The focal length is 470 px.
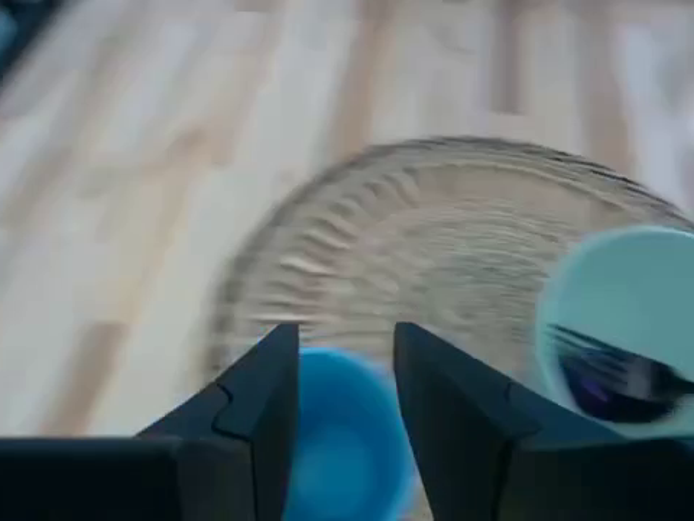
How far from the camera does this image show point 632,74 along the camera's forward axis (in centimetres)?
47.4

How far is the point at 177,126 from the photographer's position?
16.77 inches

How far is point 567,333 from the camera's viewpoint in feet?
0.902

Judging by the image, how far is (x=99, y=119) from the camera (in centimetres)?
43.0

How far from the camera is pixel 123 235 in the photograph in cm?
36.3

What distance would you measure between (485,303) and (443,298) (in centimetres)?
2.9

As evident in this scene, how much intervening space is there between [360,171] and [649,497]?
36.4 cm

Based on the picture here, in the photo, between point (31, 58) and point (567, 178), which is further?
point (31, 58)

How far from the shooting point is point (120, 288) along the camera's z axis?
1.110 ft

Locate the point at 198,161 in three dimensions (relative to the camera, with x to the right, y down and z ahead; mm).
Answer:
(-131, -88, 405)

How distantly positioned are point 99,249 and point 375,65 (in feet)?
1.031

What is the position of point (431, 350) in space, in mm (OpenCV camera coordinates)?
(16, 17, 90)

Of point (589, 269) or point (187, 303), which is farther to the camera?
point (187, 303)

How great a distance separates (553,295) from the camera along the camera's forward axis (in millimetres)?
279

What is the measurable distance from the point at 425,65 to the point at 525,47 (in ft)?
0.352

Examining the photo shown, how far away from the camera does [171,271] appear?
0.348m

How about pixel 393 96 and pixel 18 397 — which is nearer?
pixel 18 397

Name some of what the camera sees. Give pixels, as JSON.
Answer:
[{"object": "cup", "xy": [339, 433]}]
